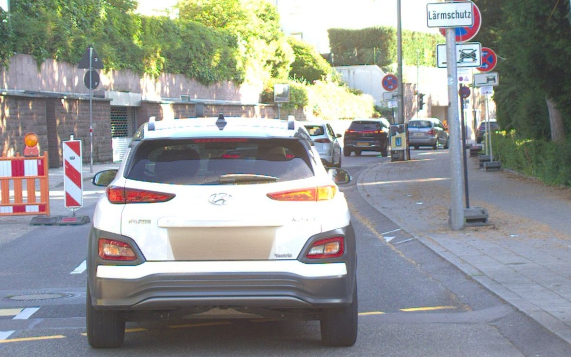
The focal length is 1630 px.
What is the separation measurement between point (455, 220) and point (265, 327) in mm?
12524

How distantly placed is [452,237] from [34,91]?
106ft

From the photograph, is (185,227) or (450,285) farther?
(450,285)

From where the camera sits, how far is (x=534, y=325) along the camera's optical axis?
11912 millimetres

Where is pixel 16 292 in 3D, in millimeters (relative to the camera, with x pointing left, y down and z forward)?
(2557, 1072, 15480)

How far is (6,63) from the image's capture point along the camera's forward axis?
4742 centimetres

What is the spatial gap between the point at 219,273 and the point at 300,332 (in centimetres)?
82

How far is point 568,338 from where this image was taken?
36.4 ft

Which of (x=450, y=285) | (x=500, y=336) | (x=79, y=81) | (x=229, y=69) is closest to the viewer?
(x=500, y=336)

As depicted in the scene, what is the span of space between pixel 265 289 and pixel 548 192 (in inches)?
759

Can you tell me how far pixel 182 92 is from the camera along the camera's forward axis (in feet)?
231

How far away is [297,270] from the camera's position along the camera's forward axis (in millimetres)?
10108

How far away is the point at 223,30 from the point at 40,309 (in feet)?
210

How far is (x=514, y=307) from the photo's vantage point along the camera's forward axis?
1303cm

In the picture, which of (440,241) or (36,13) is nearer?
(440,241)

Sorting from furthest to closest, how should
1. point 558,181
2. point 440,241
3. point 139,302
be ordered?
1. point 558,181
2. point 440,241
3. point 139,302

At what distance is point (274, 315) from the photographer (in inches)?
396

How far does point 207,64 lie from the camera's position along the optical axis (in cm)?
7428

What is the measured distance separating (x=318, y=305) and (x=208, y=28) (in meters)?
66.3

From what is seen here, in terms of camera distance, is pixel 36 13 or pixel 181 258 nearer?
pixel 181 258

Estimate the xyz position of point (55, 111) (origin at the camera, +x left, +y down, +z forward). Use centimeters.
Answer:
(715, -206, 5066)

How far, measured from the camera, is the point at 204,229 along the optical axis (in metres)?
10.0

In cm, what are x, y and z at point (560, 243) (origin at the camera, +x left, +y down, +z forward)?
(-309, 72, 1842)
